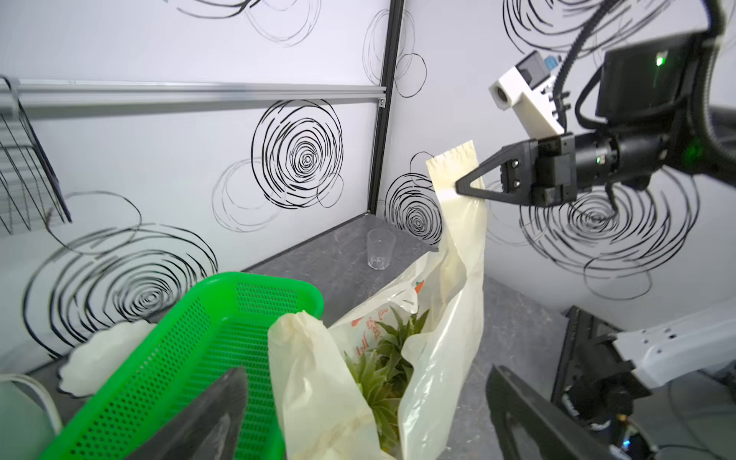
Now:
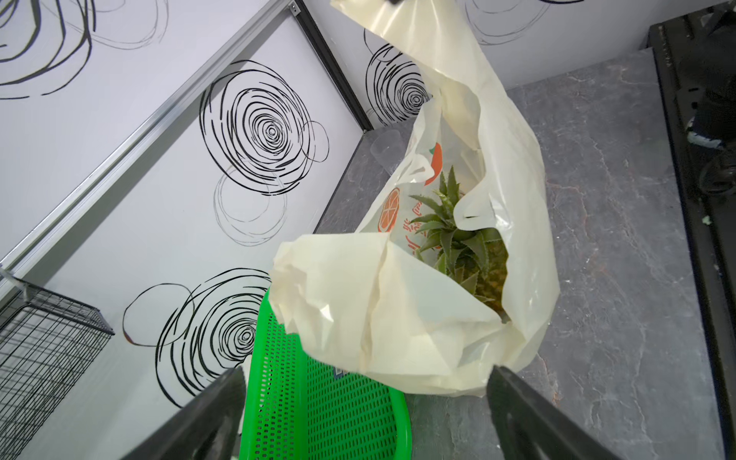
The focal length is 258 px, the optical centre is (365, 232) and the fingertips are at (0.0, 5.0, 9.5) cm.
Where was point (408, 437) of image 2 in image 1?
out of view
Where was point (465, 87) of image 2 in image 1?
[464, 268]
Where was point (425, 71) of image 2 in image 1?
[448, 238]
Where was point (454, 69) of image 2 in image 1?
[465, 254]
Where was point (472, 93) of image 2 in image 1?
[465, 274]
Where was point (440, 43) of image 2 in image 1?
[468, 235]
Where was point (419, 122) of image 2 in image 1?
[422, 262]
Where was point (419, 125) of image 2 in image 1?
[421, 264]
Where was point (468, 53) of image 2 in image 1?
[477, 251]
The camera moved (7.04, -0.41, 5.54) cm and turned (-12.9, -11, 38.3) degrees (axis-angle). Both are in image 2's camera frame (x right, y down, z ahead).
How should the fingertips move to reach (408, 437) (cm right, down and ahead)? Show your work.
Same point in image 1: out of view, so can't triangulate
Depth by eye: about 27.7 cm
Right of the camera: about 4.6 cm
Down from the camera: about 20.7 cm
Offset = (right, down, depth) - fingertips = (4.6, 20.7, 27.7) - (0.0, 5.0, 9.5) = (4.6, 15.7, 18.2) cm
If I closed now, would that point be between the fingertips? no
